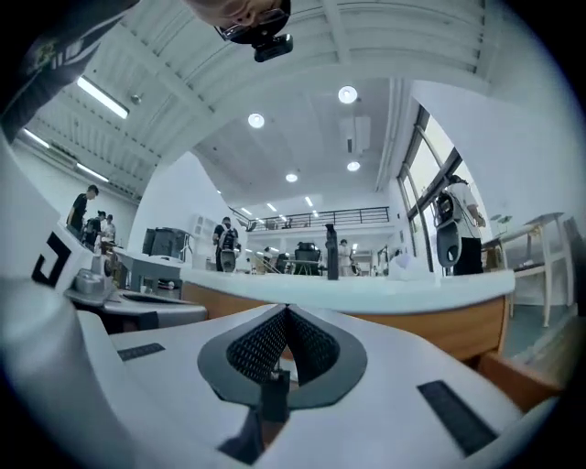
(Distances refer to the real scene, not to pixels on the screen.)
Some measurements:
distance the point at 337,127 to the point at 170,250 = 18.5 feet
spatial distance the point at 383,165 to the point at 325,166 = 8.1 feet
depth diff the point at 235,153 - the point at 305,116 = 5.6 feet
viewer distance to the point at 215,119 = 4.8 feet
the point at 325,166 depth estimate = 19.0 feet
more distant: the point at 337,127 or the point at 170,250 = The point at 337,127
